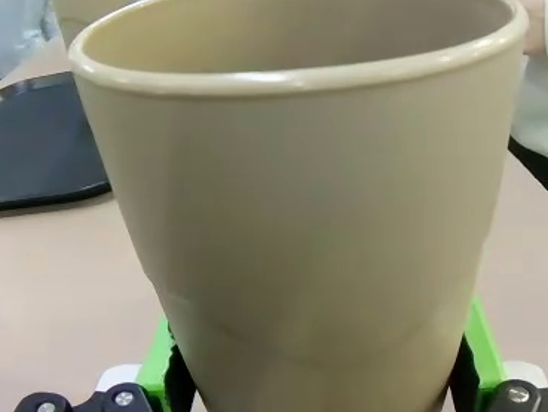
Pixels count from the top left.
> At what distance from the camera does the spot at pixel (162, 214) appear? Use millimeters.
76 mm
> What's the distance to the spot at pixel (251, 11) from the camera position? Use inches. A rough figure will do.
5 in
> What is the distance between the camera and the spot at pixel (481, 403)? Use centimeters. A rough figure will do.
10 cm
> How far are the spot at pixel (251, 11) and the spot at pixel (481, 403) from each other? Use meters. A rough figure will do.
0.10 m
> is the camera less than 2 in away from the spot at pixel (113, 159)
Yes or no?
no
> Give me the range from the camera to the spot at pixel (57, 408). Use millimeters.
99 mm
